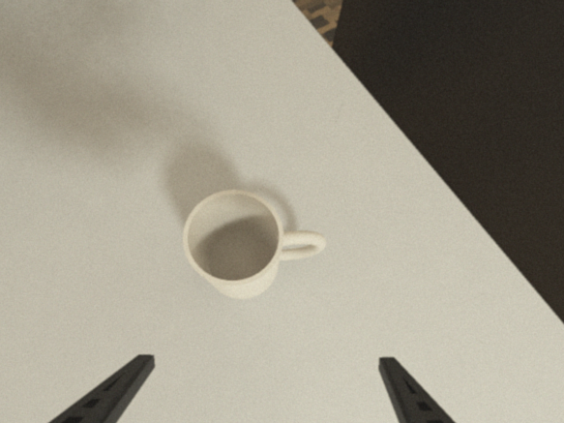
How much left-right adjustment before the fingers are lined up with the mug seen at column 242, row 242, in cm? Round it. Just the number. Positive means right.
-4
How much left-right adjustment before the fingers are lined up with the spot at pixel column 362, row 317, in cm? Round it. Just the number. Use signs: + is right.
7
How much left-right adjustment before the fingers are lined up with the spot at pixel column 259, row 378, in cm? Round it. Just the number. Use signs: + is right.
-2
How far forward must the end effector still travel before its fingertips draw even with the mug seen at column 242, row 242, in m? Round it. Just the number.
0.20
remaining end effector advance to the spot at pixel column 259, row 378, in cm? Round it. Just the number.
15
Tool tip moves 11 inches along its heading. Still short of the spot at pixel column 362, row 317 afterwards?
no
